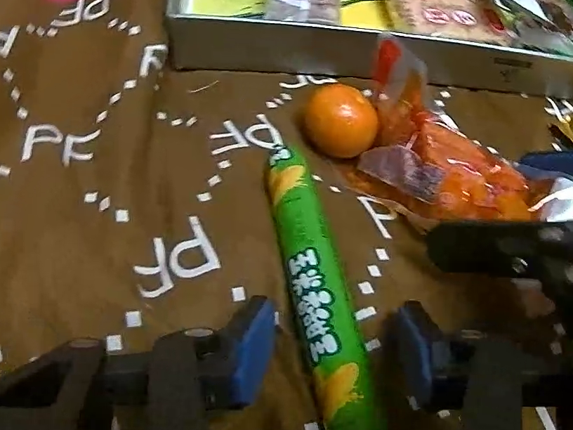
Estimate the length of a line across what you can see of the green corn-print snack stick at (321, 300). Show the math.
Physical size ≈ 1.9 cm
Endpoints: (291, 308), (350, 293)
Apparent size = √((350 − 291)² + (308 − 293)²) = 61 px
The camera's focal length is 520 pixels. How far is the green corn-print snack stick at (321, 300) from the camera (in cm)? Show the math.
Distance = focal length × physical size ÷ apparent size = 520 × 1.9 ÷ 61 = 16.2 cm
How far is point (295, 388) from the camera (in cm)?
13.8
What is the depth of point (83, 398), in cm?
7.2
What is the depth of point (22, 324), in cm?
12.3
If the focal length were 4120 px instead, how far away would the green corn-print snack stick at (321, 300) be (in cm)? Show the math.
Distance = focal length × physical size ÷ apparent size = 4120 × 1.9 ÷ 61 = 128.3 cm
